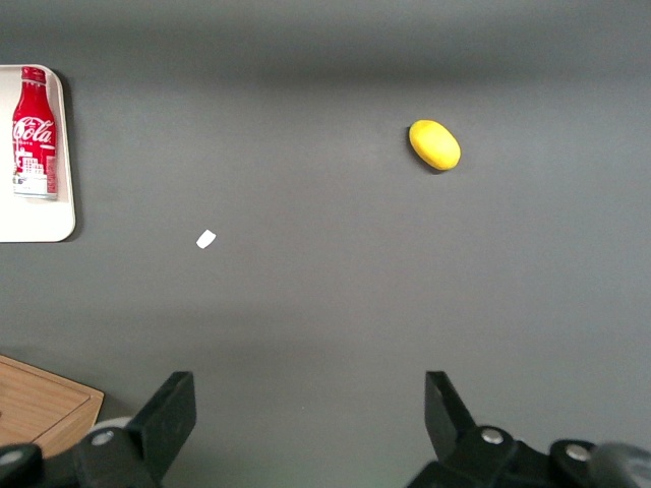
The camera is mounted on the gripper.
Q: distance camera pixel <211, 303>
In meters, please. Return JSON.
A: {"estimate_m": 0.596}
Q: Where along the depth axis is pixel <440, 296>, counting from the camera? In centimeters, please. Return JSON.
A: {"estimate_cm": 60.7}
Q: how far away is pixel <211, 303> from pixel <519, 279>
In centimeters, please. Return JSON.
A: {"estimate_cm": 46.0}
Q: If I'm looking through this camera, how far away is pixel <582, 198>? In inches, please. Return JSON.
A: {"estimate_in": 23.3}
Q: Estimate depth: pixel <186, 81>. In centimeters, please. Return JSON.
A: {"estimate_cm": 55.1}
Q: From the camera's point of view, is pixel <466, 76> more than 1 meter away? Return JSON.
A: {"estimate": false}
